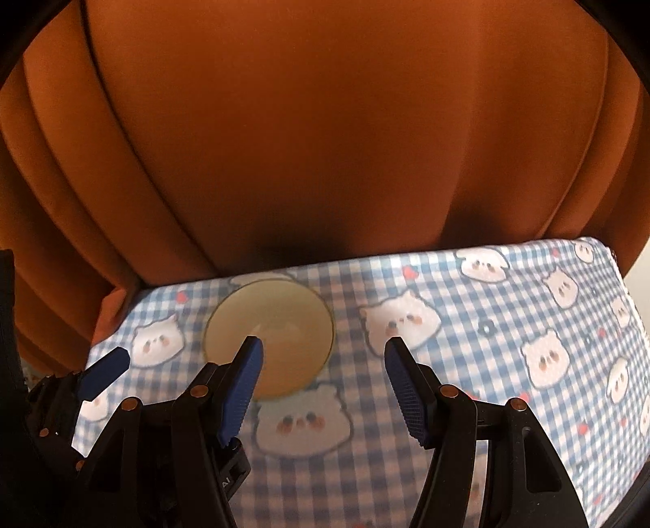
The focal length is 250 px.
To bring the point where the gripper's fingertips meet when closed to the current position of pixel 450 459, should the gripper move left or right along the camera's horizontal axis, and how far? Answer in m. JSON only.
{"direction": "right", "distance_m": 0.032}

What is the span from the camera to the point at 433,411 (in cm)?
6.9

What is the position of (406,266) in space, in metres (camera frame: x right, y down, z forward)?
(0.118, -0.017, 0.341)

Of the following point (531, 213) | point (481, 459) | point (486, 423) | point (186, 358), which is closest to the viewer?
point (486, 423)

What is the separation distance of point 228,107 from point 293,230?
17.2 cm

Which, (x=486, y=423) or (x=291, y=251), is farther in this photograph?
(x=291, y=251)

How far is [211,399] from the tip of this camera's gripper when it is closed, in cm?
6.9

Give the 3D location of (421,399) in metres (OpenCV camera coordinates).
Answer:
(0.033, 0.041, 0.073)

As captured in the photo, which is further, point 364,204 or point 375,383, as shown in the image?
point 364,204

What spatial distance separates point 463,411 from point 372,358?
21.0 cm

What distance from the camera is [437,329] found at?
281 millimetres

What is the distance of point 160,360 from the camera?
273 mm

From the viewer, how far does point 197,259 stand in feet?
1.052

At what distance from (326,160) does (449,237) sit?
0.227 m

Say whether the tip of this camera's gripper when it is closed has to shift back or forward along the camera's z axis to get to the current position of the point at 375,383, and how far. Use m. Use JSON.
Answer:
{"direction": "forward", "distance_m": 0.119}

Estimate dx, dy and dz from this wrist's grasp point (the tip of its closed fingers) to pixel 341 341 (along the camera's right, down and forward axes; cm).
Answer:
(2.0, 3.7, 15.4)

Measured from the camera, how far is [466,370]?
0.796 feet

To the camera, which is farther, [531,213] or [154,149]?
[531,213]

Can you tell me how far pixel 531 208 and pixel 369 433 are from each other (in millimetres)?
407

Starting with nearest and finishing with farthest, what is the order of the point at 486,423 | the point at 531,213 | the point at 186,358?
the point at 486,423 < the point at 186,358 < the point at 531,213

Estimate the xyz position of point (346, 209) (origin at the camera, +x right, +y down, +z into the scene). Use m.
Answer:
(0.027, -0.082, 0.291)

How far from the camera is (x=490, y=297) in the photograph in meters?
0.301

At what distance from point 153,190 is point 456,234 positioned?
409 millimetres

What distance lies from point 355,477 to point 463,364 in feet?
0.569

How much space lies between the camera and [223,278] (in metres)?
0.352

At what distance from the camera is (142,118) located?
151mm

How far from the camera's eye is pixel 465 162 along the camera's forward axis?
0.240 metres
